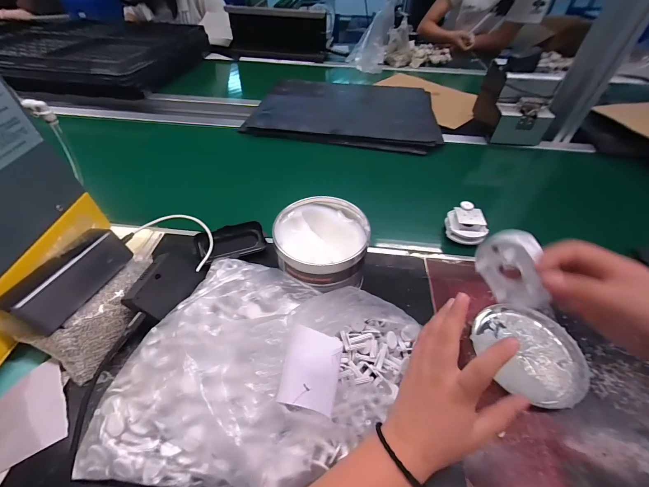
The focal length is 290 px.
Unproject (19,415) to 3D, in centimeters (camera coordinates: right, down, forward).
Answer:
(-33.3, 18.8, 32.0)

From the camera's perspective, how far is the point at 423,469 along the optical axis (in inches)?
9.48

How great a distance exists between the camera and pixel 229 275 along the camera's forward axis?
0.390 meters

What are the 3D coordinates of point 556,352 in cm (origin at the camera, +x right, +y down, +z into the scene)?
(30.0, 14.0, 37.8)

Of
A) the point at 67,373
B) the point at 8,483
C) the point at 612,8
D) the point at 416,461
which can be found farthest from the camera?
the point at 612,8

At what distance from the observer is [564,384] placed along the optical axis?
34.9 cm

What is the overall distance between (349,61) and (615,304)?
1229mm

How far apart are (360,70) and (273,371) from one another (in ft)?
4.000

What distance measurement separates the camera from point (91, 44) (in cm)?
96.0

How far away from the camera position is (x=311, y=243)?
0.424 m

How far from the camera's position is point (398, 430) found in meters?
0.260

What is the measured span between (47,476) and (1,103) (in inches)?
15.39

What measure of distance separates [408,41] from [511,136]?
0.750 m

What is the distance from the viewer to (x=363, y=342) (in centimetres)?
36.5

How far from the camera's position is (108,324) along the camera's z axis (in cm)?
34.9

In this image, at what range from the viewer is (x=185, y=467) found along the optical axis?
0.272m

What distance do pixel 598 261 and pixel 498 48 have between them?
5.355ft

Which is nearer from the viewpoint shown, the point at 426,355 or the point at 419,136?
the point at 426,355

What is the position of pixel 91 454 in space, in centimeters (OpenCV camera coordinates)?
(-21.6, 19.5, 27.1)

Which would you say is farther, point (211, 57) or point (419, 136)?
point (211, 57)

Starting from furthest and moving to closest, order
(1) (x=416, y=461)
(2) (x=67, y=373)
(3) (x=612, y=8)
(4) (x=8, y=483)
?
(3) (x=612, y=8), (2) (x=67, y=373), (4) (x=8, y=483), (1) (x=416, y=461)

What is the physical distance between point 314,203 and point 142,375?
294 millimetres

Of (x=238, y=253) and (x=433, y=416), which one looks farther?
(x=238, y=253)
